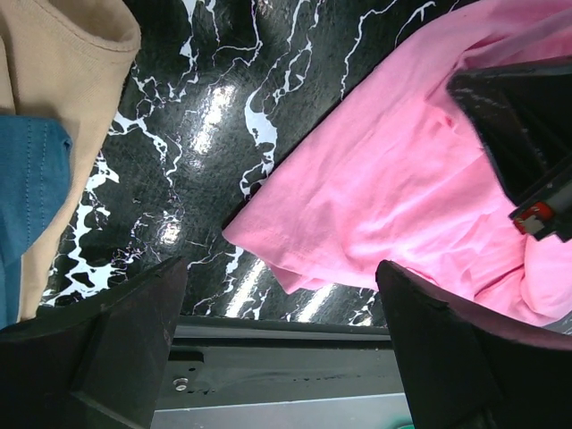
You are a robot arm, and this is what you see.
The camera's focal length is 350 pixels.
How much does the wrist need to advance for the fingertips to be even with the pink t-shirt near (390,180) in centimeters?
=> Approximately 9.8 cm.
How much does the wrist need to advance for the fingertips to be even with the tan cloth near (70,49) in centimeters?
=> Approximately 5.2 cm.
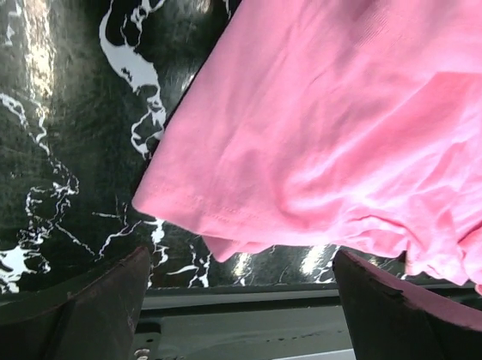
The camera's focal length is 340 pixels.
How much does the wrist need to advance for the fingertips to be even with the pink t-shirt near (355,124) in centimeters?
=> Approximately 7.2 cm.
